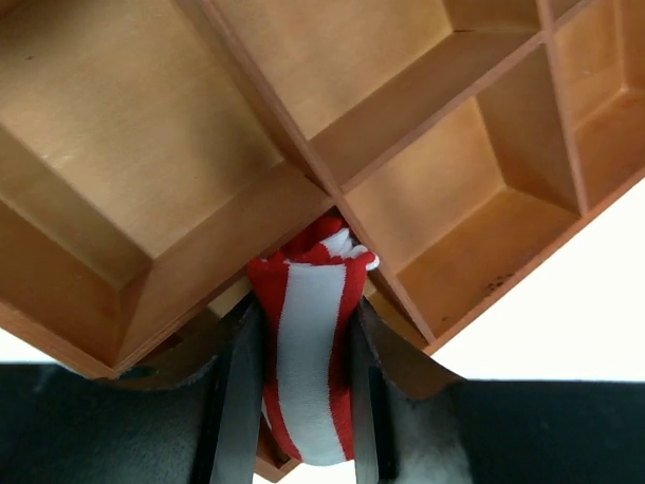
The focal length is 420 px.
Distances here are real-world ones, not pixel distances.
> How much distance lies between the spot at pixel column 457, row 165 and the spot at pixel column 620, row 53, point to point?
101 mm
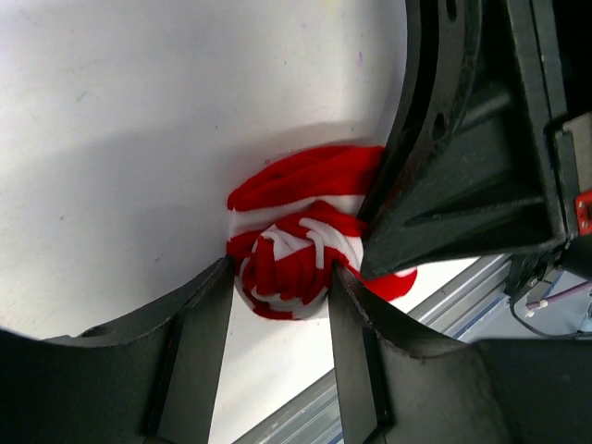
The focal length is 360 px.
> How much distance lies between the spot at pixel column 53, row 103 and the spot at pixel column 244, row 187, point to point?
66 mm
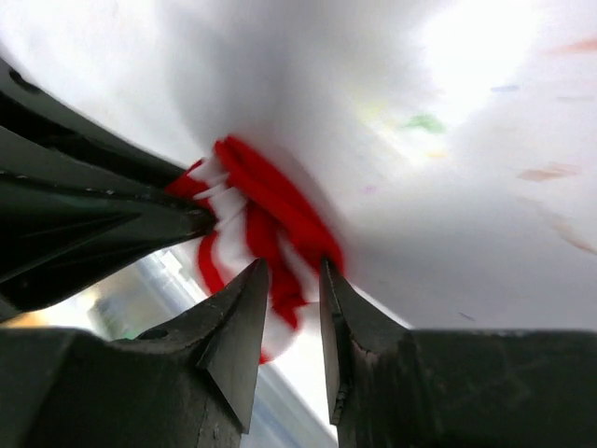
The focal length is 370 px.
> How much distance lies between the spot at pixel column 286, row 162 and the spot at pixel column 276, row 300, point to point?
60 mm
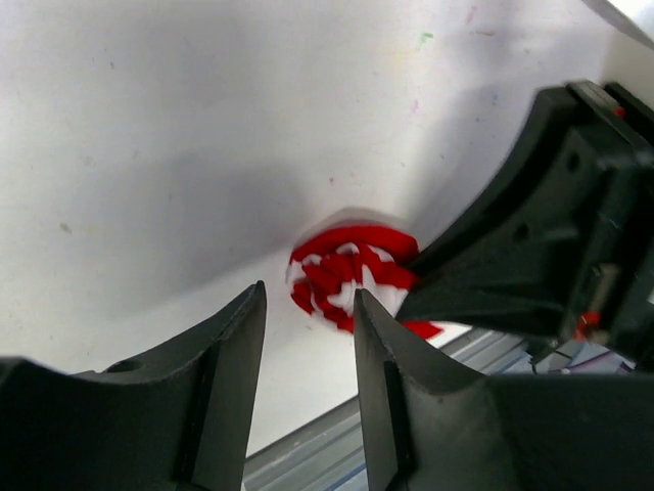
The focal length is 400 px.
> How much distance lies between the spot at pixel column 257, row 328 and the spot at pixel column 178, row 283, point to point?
58 mm
